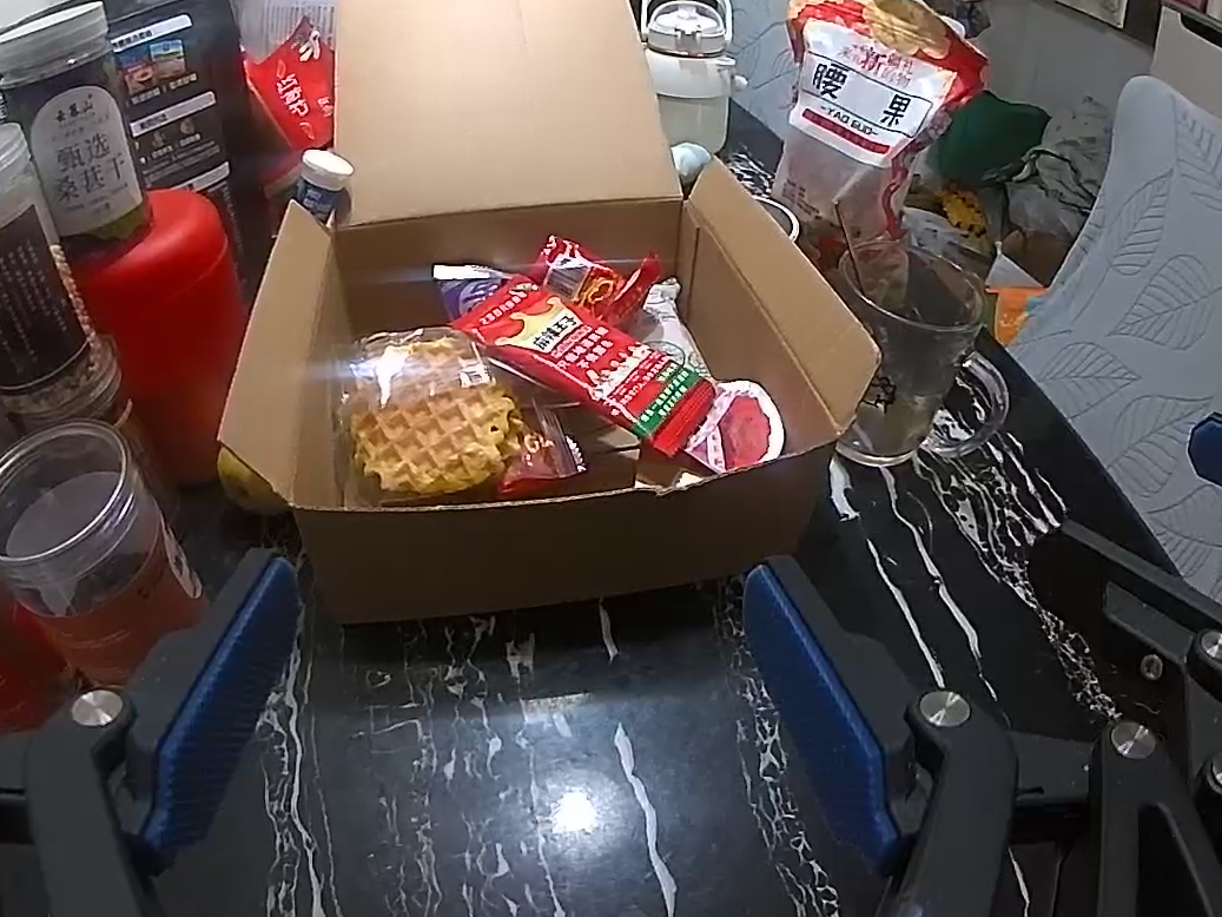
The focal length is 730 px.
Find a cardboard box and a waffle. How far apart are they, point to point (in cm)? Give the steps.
Cardboard box: at (500, 114), depth: about 48.1 cm
Waffle: at (434, 423), depth: about 36.4 cm
Difference in the image plane: about 20.6 cm
Depth difference = 48.1 - 36.4 = 11.7 cm
Total distance = sqrt(difference in the image plane^2 + depth difference^2) = sqrt(20.6^2 + 11.7^2) = 23.7 cm
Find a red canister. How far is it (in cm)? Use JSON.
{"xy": [172, 307], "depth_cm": 33.5}
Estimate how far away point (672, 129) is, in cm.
70.9
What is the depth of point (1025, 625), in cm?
29.2
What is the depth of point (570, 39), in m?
0.502
